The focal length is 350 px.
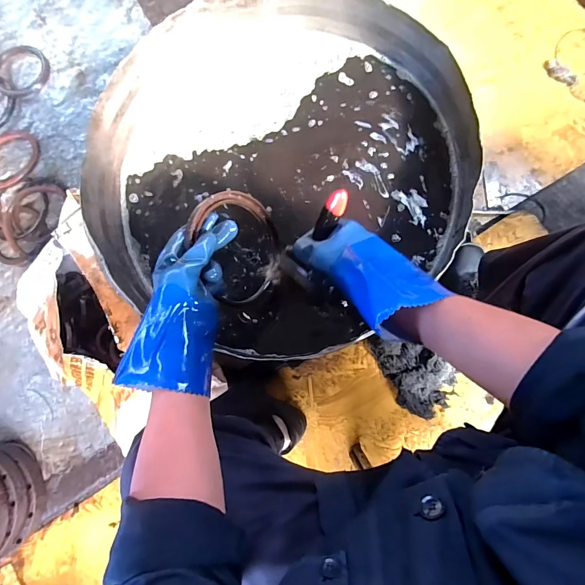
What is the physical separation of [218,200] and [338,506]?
39.8 cm

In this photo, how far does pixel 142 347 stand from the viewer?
1.126 feet

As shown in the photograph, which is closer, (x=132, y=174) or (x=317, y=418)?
(x=132, y=174)

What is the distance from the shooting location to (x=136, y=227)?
1.859 ft

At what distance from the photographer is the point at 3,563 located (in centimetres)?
77.7

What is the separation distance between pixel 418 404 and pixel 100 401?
2.234 ft

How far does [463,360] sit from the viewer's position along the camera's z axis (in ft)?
1.06

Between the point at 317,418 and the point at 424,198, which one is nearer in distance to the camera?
the point at 424,198

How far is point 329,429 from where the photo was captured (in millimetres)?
794

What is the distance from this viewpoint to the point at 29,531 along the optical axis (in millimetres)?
738

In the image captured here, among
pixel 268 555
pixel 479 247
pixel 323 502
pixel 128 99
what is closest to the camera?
pixel 268 555

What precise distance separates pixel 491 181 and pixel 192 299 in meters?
0.78

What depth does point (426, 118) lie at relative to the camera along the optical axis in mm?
562

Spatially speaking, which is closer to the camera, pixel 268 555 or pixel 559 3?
pixel 268 555

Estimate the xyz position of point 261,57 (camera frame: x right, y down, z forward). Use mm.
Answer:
(-50, -386, 577)

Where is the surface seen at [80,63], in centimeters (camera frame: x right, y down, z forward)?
(-54.2, -58.6, 89.9)

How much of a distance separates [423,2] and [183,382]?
3.736 ft

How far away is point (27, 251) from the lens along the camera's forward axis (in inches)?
32.67

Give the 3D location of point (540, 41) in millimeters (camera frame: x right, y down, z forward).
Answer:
(595, -604, 846)

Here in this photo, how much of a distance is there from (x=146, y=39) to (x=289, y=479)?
0.64 metres

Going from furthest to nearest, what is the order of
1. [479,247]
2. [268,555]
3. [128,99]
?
1. [479,247]
2. [128,99]
3. [268,555]

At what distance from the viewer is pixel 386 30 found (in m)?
0.54

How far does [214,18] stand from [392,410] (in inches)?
31.63
